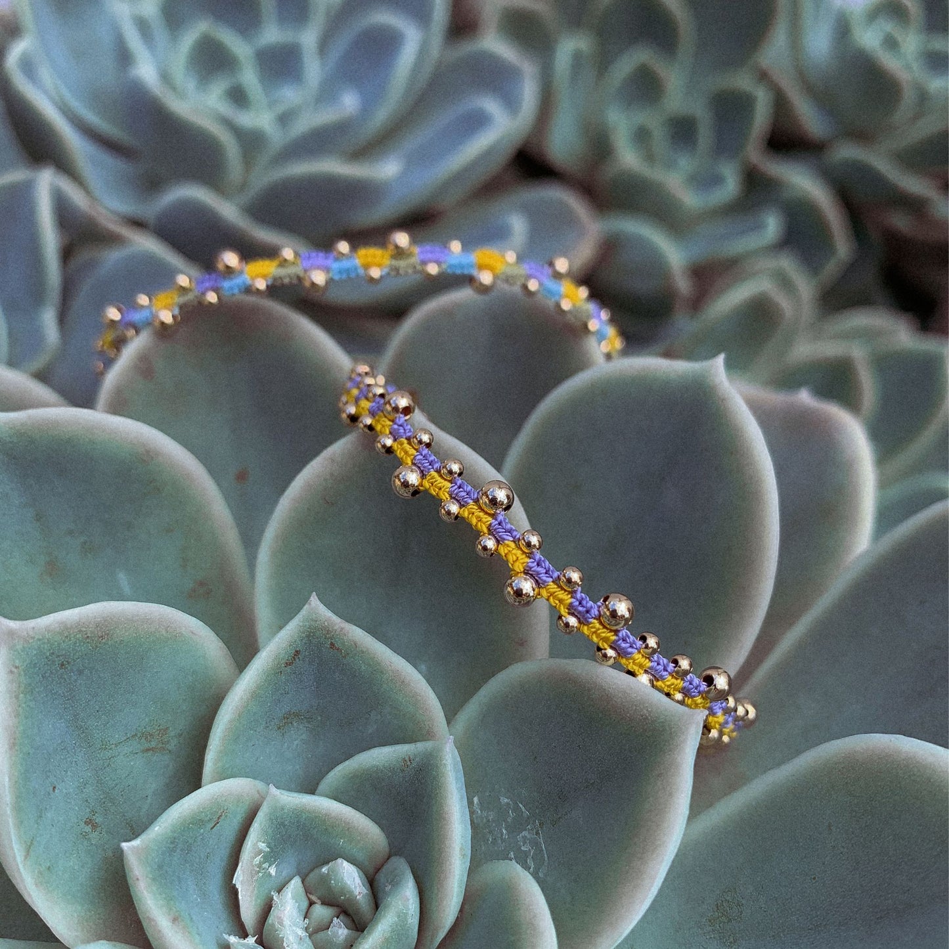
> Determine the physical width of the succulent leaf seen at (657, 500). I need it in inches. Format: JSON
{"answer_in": 1.2}
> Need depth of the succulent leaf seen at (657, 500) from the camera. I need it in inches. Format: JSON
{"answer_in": 5.2}
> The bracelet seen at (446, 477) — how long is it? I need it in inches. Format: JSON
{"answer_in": 2.6}
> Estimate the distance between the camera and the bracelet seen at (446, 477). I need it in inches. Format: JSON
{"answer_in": 4.9}
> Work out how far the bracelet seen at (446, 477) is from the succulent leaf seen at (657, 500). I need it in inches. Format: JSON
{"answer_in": 0.8}
